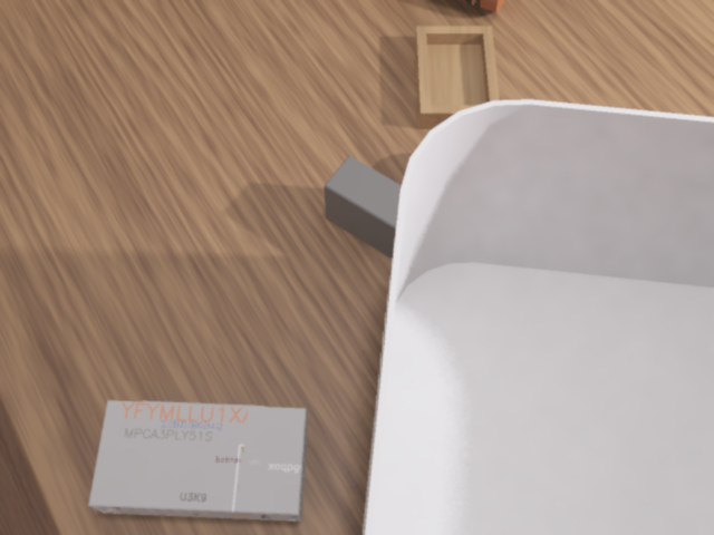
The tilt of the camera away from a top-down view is 25°.
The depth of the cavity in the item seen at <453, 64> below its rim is 1.4 cm.
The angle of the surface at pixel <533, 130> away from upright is 0°.
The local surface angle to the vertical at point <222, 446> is 90°.
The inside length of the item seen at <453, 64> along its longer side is 7.4 cm.
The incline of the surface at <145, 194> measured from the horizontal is 0°.
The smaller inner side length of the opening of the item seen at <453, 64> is 4.8 cm.
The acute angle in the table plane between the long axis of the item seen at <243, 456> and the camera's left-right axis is 2°.
